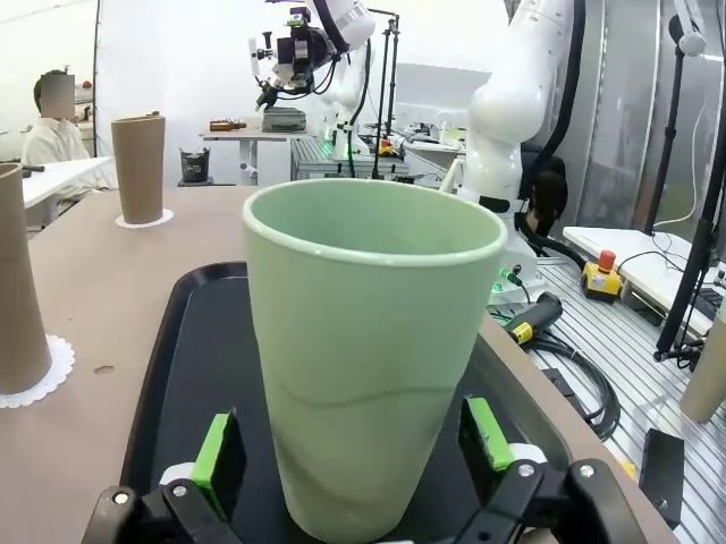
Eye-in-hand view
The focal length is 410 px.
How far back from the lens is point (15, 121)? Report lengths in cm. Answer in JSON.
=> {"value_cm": 272}
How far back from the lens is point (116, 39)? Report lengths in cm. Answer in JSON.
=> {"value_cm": 234}
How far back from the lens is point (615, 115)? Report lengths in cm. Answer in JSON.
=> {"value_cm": 250}
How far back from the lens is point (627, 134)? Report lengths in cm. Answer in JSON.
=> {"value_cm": 242}
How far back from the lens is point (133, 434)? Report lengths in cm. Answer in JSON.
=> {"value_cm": 20}
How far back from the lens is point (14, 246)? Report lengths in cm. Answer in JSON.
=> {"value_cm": 20}
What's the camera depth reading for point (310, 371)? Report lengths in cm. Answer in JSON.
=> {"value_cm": 12}
